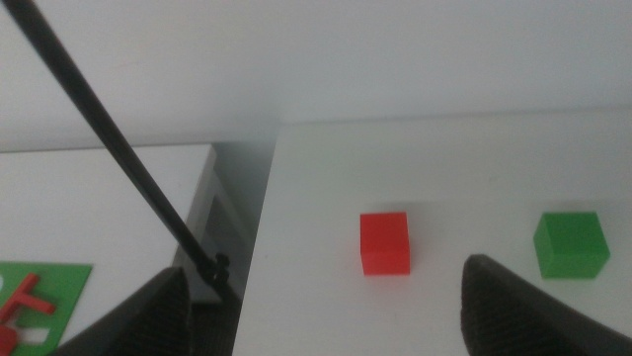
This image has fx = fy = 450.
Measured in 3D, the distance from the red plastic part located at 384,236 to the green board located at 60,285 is 39.0 cm.
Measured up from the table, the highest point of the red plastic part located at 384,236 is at 4.9 cm.
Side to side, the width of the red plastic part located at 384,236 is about 4.7 cm.
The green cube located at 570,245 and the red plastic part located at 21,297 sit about 59.1 cm from each other.
